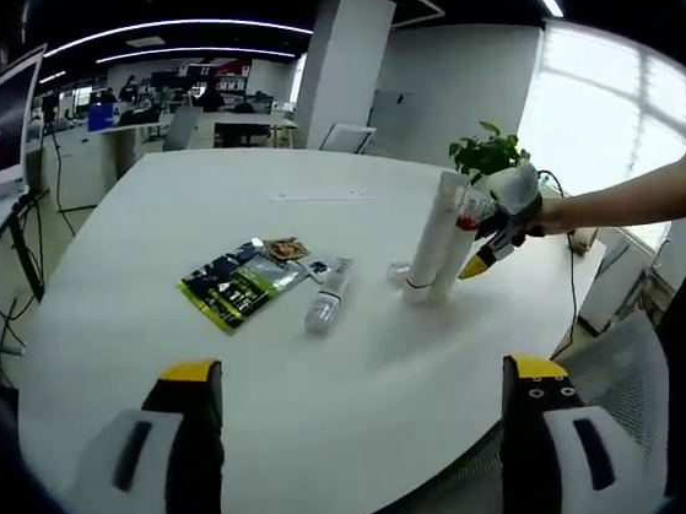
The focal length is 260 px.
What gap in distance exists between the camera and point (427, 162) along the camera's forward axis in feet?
9.726

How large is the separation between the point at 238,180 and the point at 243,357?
54.4 centimetres

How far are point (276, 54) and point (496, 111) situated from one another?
17.970ft

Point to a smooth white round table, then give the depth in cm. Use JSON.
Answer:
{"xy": [270, 404], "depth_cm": 20.2}

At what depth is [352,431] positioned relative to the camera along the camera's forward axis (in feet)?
0.632

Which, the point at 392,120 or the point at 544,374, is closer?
the point at 544,374

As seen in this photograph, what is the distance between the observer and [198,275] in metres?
0.316

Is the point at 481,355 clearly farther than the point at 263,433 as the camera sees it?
Yes

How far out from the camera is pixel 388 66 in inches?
125.27

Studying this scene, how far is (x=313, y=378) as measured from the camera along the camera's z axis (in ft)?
0.770

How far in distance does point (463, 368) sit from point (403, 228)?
1.184ft

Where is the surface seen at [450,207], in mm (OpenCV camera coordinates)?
(126, -57, 281)

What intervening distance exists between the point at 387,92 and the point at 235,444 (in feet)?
13.646

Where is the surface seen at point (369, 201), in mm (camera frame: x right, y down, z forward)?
(71, -146, 674)

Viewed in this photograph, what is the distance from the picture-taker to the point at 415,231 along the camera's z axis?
56.8cm

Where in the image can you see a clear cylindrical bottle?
(329, 295)

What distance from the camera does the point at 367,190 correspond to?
74.8 cm

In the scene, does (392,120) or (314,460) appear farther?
(392,120)

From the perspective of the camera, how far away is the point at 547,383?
67mm
